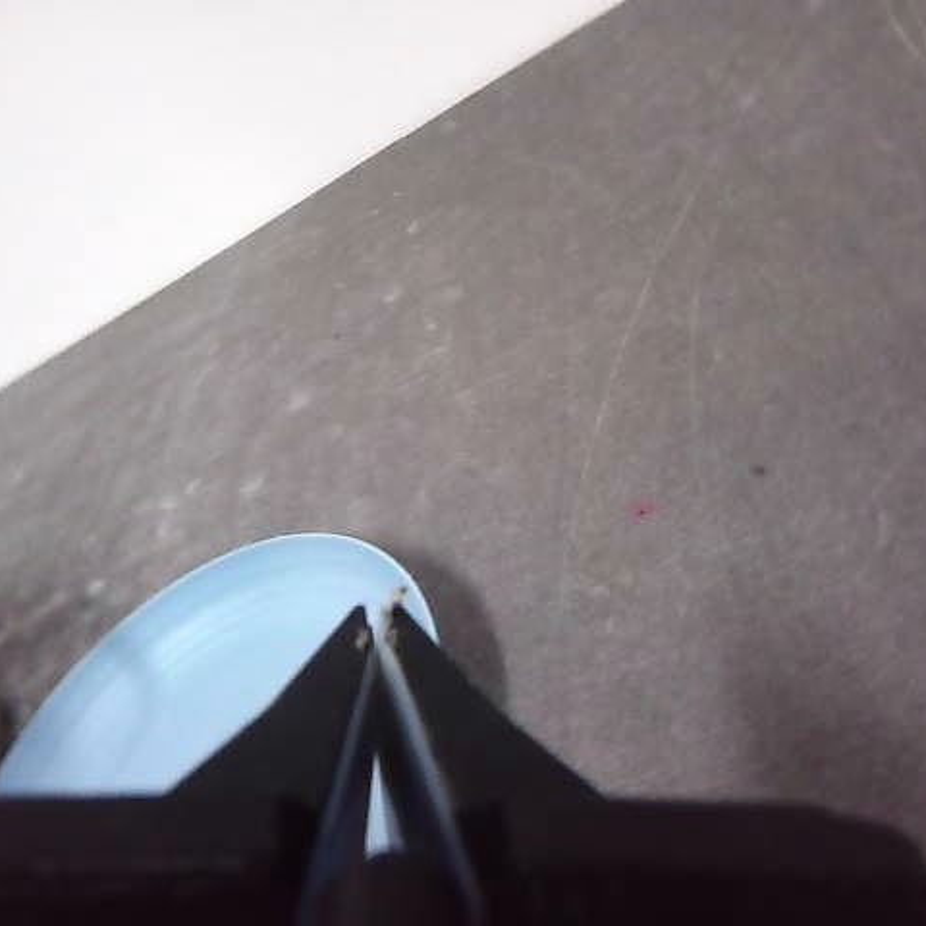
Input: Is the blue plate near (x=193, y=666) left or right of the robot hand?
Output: Left
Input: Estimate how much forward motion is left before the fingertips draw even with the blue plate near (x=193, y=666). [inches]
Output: 7.1 in
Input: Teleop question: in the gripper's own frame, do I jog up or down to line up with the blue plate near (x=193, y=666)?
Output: Down
